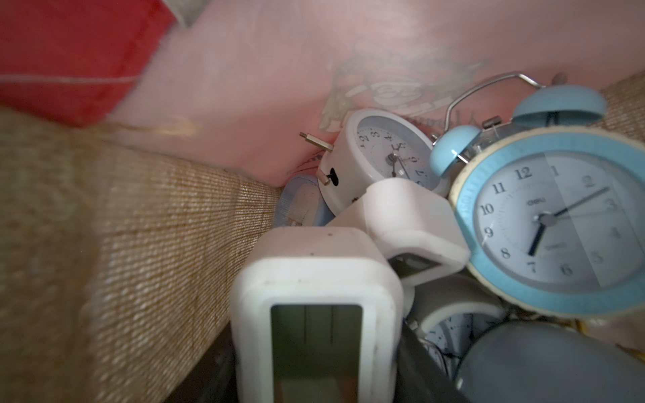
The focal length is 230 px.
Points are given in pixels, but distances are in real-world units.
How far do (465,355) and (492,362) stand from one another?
0.014m

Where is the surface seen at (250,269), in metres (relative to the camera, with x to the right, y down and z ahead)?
(-0.019, 0.020, 0.064)

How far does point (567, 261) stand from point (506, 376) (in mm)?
56

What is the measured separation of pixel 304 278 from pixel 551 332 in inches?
4.95

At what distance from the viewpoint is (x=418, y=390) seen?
0.067 meters

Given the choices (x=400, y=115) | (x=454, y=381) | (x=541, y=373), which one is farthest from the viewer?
(x=400, y=115)

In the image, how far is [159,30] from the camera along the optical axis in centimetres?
5.4

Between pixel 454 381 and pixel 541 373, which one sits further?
pixel 454 381

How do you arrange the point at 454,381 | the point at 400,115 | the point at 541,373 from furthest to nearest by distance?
1. the point at 400,115
2. the point at 454,381
3. the point at 541,373

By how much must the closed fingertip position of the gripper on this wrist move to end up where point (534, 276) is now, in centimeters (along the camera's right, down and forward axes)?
(10.4, -1.3, 1.3)

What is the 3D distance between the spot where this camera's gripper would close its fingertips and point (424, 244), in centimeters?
5.7

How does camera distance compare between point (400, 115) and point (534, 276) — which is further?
point (400, 115)

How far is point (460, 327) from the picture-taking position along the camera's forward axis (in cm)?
12.5

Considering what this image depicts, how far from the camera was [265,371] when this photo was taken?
6.8 cm

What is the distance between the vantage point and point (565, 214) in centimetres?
10.3

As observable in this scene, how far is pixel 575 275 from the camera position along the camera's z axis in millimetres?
101

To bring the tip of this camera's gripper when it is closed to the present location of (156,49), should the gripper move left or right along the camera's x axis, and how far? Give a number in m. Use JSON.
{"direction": "left", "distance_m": 0.040}

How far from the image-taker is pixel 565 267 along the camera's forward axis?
0.337ft

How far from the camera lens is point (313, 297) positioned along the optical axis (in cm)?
6.2

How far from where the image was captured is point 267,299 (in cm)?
6.3

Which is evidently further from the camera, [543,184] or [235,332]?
[543,184]

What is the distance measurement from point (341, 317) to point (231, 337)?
0.146 feet

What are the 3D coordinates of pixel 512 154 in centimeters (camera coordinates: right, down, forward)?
(9.4, -1.7, 10.7)

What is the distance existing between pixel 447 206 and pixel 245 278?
0.106 m

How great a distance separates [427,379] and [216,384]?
0.063 metres

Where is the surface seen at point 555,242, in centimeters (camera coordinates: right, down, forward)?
(11.2, 2.2, 10.5)

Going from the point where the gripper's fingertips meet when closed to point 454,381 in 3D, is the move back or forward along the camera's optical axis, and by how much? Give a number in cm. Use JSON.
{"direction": "forward", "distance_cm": 2.3}
